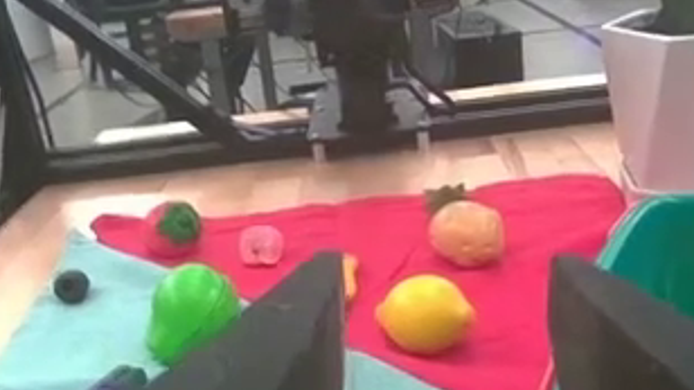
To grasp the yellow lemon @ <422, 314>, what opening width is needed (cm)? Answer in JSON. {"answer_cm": 4.7}
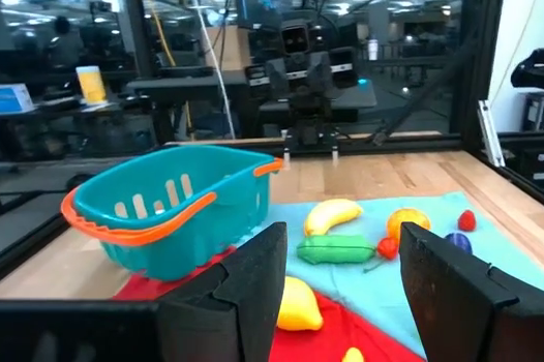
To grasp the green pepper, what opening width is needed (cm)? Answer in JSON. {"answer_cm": 3.1}
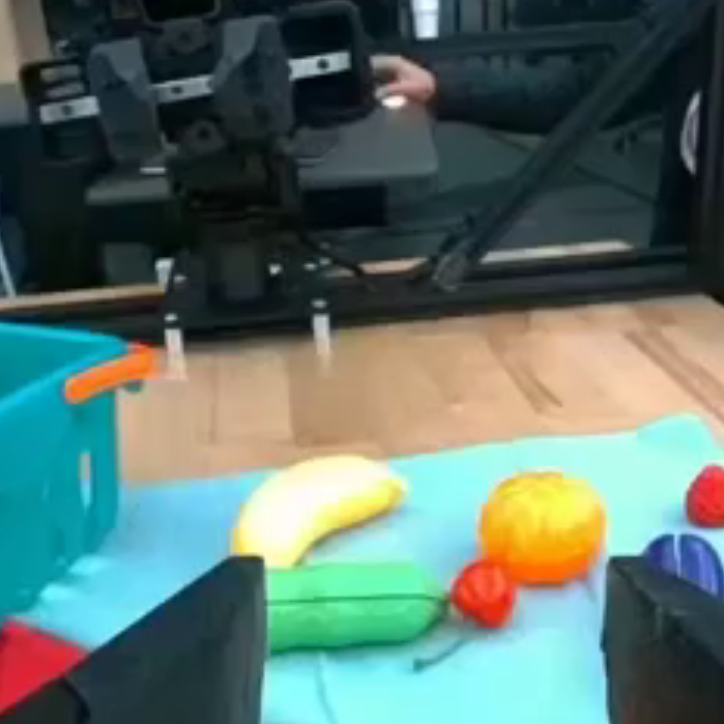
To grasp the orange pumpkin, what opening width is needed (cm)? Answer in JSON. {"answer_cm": 5.0}
